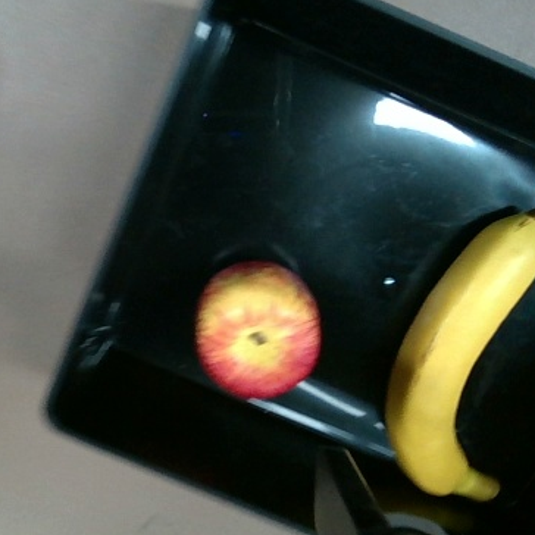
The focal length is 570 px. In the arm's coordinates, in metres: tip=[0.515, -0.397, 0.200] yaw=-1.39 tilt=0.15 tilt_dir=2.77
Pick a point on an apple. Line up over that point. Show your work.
Apple: pixel (256, 329)
Where the gripper would land: (193, 289)
Error right in the picture ≈ 0.037 m
Error up in the picture ≈ -0.003 m
Picture right, in the arm's axes = (cos(yaw), sin(yaw)) = (cos(-1.39), sin(-1.39)) = (0.180, -0.984)
Picture up, in the arm's axes = (-sin(yaw), cos(yaw)) = (0.984, 0.180)
Move = error right × picture right + error up × picture up = 0.037 × (0.180, -0.984) + (-0.003) × (0.984, 0.180) = (0.004, -0.037) m
New position = tip + move = (0.515, -0.397) + (0.004, -0.037) = (0.519, -0.434) m
Distance to move = √(0.004² + (-0.037)²) = 0.037 m
Lined up before the move (within 0.02 m)? 0.037 ≥ 0.02, so no
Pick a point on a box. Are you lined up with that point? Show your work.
Box: pixel (152, 241)
Where the gripper would land: (193, 289)
Error right in the picture ≈ -0.026 m
Error up in the picture ≈ 0.031 m
Picture right, in the arm's axes = (cos(yaw), sin(yaw)) = (cos(-1.39), sin(-1.39)) = (0.180, -0.984)
Picture up, in the arm's axes = (-sin(yaw), cos(yaw)) = (0.984, 0.180)
Move = error right × picture right + error up × picture up = -0.026 × (0.180, -0.984) + 0.031 × (0.984, 0.180) = (0.026, 0.031) m
New position = tip + move = (0.515, -0.397) + (0.026, 0.031) = (0.541, -0.366) m
Distance to move = √(0.026² + 0.031²) = 0.040 m
Lined up (within 0.02 m)? 0.040 ≥ 0.02, so no
